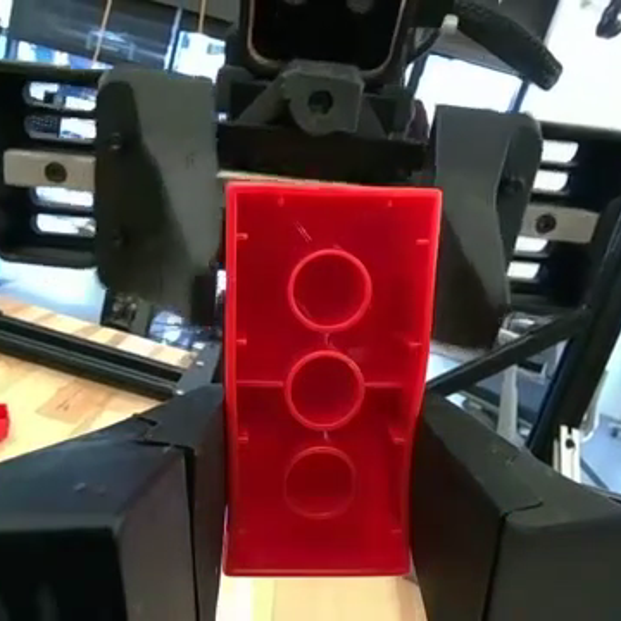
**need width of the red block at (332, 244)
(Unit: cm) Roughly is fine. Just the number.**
3

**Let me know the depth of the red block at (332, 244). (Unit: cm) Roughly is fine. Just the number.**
9

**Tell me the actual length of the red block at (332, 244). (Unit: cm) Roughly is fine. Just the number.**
7

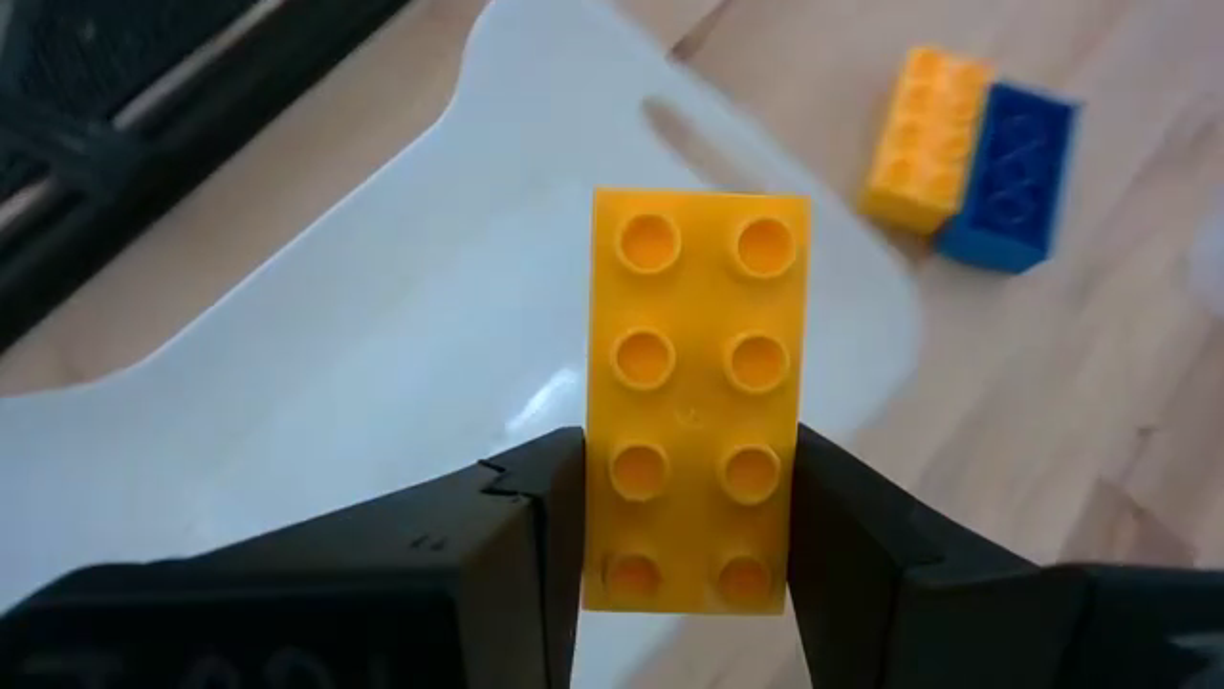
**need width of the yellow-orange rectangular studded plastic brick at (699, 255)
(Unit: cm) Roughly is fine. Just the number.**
3

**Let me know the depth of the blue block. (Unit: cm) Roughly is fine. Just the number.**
22

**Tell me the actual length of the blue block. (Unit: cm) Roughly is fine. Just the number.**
7

